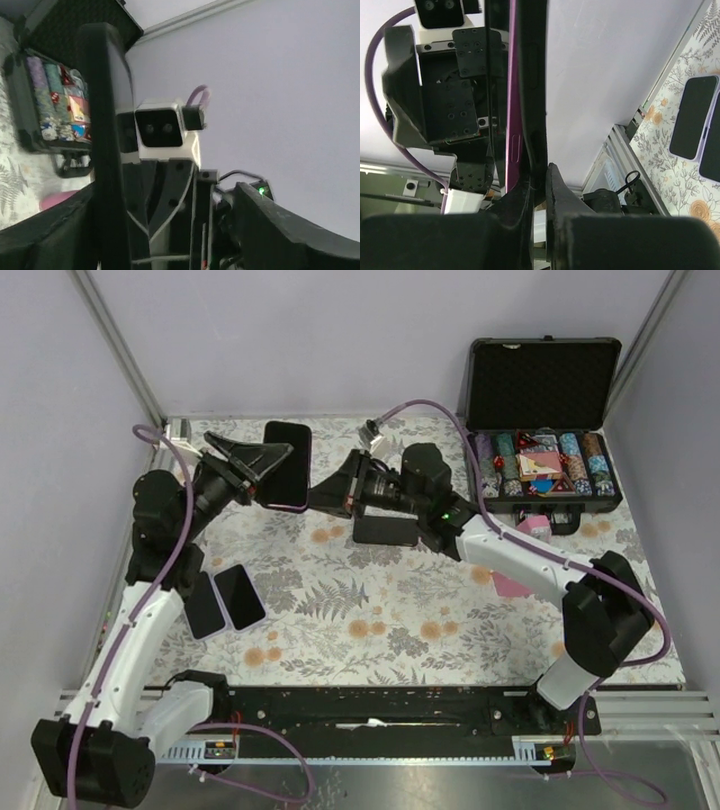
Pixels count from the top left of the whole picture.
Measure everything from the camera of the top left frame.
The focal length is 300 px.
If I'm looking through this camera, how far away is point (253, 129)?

876 mm

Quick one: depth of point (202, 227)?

234 mm

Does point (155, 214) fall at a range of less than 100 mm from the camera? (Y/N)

N

